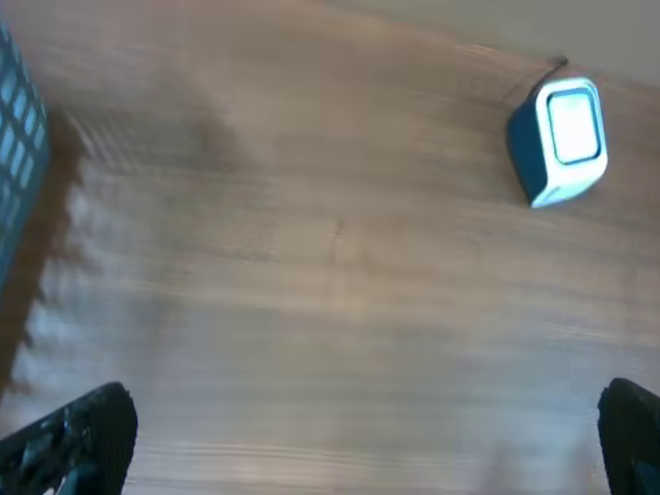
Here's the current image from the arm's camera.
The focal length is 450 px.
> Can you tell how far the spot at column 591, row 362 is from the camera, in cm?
48.1 cm
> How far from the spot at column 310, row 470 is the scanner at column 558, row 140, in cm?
42.1 cm
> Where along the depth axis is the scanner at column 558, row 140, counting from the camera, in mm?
468 mm
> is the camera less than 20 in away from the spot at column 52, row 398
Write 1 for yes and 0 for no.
1
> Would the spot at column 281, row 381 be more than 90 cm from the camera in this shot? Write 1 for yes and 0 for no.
0
